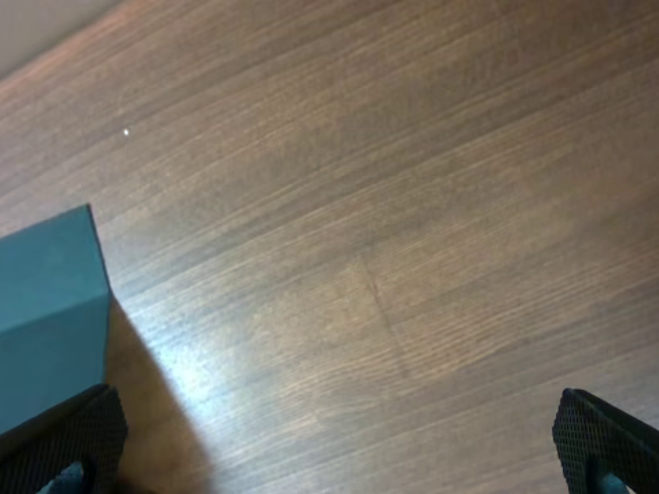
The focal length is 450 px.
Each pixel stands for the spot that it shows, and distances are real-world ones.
Q1. What's the spatial distance between point x=619, y=40 and point x=116, y=218? Tell me briefly.
A1. Roughly 40.1 centimetres in a straight line.

Q2. How far away from the viewer does point x=623, y=24 sit? Tell me briefly.
A2. Roughly 30.0 centimetres.

Q3. What's the depth of point x=319, y=288 in this frame? Tell me briefly.
A3. Close to 33.1 centimetres.

Q4. I'm trying to tell which is farther from the camera, point x=15, y=102 or point x=500, y=212. Tell me briefly.
A4. The more distant is point x=15, y=102.

Q5. Which of these two is further from the camera: point x=619, y=40, point x=116, y=218? Tell me briefly.
A5. Probably point x=116, y=218.

